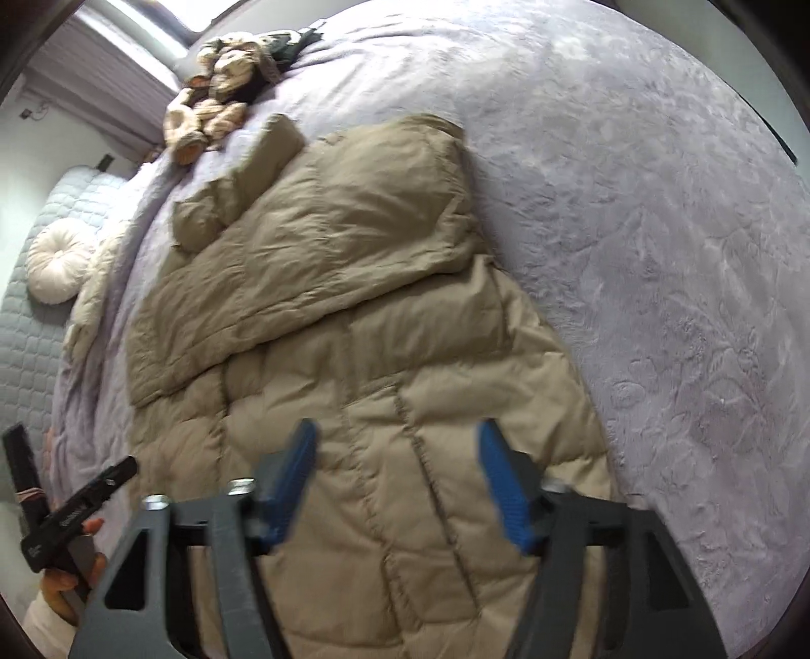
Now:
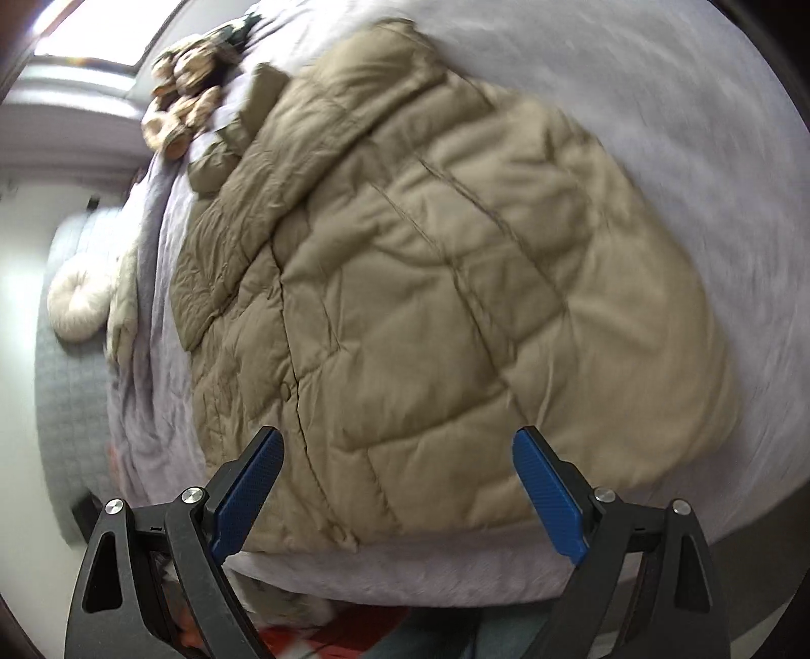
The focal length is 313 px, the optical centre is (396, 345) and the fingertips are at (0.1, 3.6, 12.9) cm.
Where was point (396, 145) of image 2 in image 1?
[374, 352]
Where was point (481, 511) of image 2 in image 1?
out of view
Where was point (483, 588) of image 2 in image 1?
out of view
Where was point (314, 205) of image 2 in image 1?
[272, 362]
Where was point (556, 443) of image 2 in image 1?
out of view
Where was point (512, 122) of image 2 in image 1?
[521, 385]
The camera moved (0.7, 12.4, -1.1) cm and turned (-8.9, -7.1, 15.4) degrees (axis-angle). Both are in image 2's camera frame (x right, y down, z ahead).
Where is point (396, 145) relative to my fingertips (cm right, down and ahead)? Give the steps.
Match in image 1: (374, 352)
Lens distortion: too large to triangulate
Depth ≈ 19.8 cm
Right of the camera ≈ 0.0 cm
Down from the camera ≈ -14.9 cm
From the fingertips = (right, down, depth) - fingertips = (0.0, -14.9, 19.8) - (0.1, 3.6, 12.9) = (-0.1, -18.5, 6.9) cm
Is that point where the fingertips would close? no
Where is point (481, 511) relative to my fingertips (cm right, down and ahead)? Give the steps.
Match in image 1: out of view, so can't triangulate
Depth ≈ 14.4 cm
Right of the camera ≈ 4.5 cm
Down from the camera ≈ 8.8 cm
From the fingertips = (right, down, depth) - fingertips = (4.5, 8.8, 14.4) - (0.1, 3.6, 12.9) = (4.4, 5.2, 1.5) cm
Is that point where the fingertips would close? no
